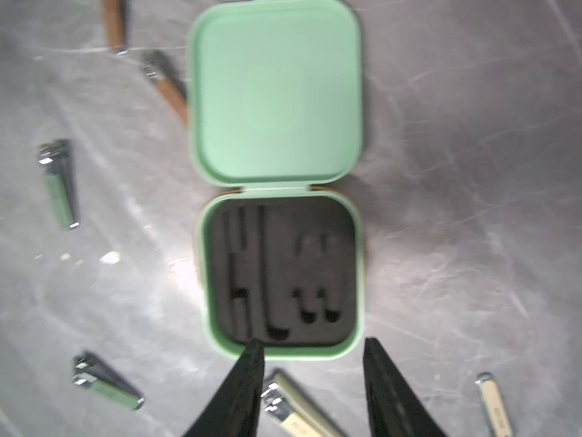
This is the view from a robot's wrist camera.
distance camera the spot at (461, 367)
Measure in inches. Roughly 7.0 in
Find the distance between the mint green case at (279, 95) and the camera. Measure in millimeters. Roughly 163 mm
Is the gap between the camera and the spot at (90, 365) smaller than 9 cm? No
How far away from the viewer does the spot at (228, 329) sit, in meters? Roughly 0.176 m
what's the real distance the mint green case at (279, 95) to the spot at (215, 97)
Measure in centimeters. Roughly 4.3 cm
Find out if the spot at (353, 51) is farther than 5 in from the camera Yes
